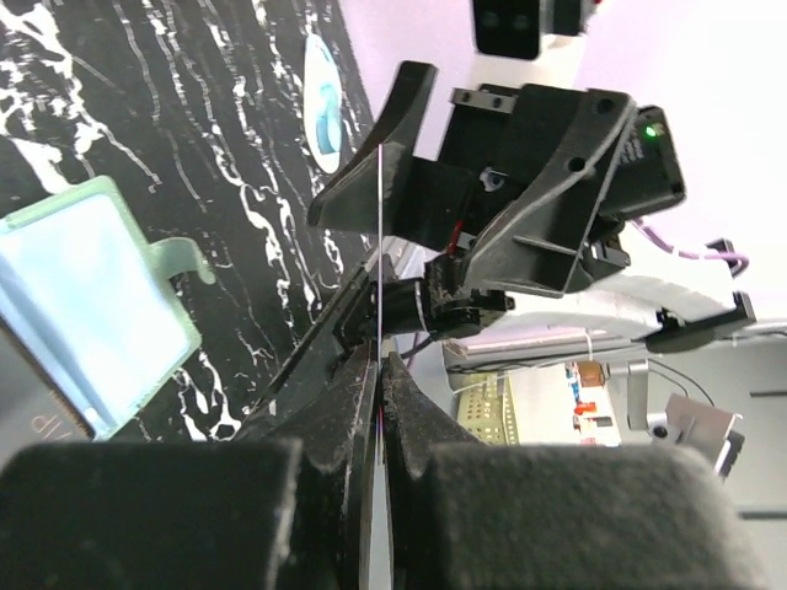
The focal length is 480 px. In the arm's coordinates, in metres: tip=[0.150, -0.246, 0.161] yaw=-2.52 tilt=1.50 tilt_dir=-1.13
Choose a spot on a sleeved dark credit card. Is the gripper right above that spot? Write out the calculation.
Sleeved dark credit card: at (37, 414)
Where the gripper would land: (54, 402)
Gap right in the image ≈ -0.005 m
Gap up in the image ≈ -0.007 m
Image right, in the arm's axes = (cos(yaw), sin(yaw)) = (cos(-2.52), sin(-2.52)) = (-0.813, -0.582)
Image up, in the arm's axes = (-sin(yaw), cos(yaw)) = (0.582, -0.813)
Move = gap right × image right + gap up × image up = -0.005 × (-0.813, -0.582) + (-0.007) × (0.582, -0.813) = (0.000, 0.009) m
Target = tip + move = (0.150, -0.246) + (0.000, 0.009) = (0.150, -0.237) m
Length of the move = √(0.000² + 0.009²) = 0.009 m
Lined up (within 0.02 m)? 0.009 < 0.02, so yes
